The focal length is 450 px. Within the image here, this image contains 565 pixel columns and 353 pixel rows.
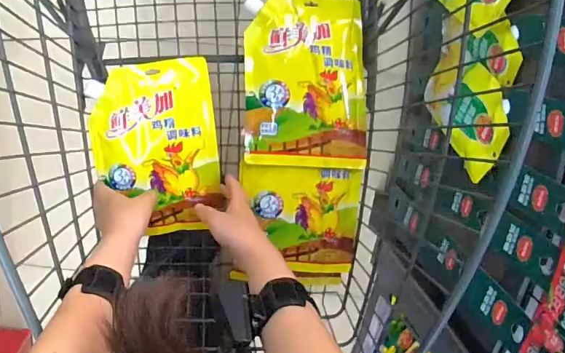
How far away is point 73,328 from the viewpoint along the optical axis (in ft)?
1.01

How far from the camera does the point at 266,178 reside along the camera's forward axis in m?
0.59

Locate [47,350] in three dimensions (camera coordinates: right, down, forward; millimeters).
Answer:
(-171, 131, 283)

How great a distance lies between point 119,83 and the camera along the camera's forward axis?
54.9cm

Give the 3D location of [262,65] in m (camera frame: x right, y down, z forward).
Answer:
(-0.020, -0.141, 0.565)

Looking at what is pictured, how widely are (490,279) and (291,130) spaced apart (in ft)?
1.29

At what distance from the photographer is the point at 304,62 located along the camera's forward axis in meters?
0.57

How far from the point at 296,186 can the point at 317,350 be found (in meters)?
0.27

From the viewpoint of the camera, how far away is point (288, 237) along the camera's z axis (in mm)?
604

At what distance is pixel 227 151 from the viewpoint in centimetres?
60.5

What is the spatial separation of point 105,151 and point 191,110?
12.5 cm

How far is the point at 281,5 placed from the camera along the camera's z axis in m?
0.57

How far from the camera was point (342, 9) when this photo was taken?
596 mm

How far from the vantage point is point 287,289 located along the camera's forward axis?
41.9 cm

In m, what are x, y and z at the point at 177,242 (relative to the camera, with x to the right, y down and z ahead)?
(-0.239, 0.152, 0.996)
